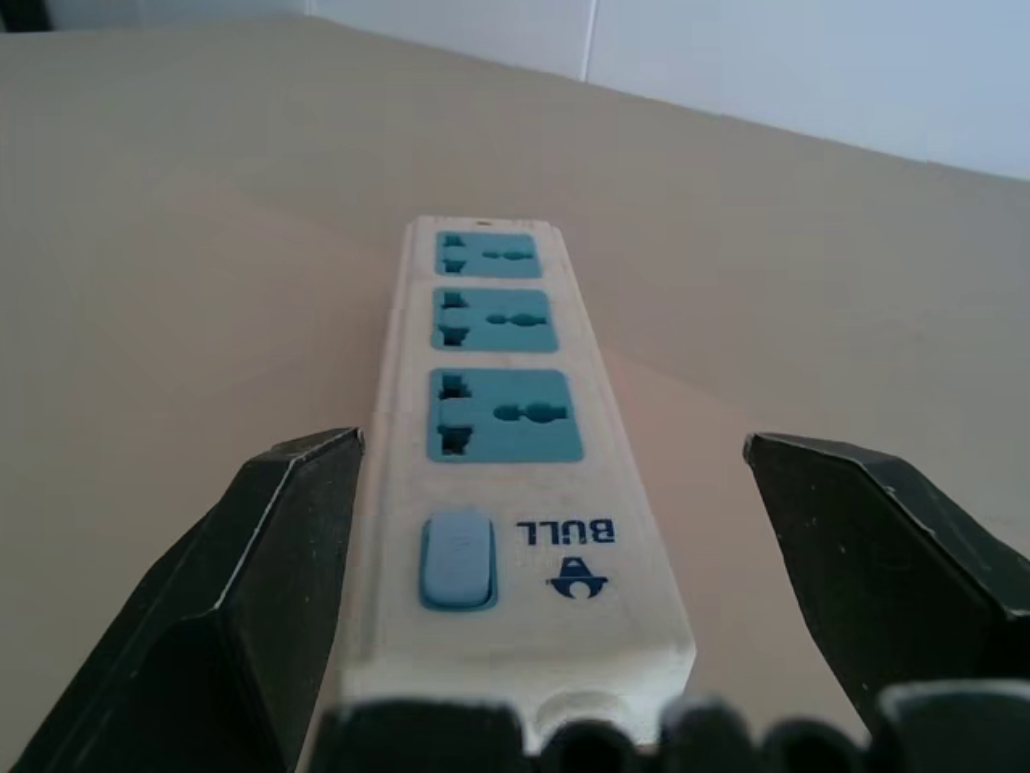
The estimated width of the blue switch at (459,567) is 1.1 cm.
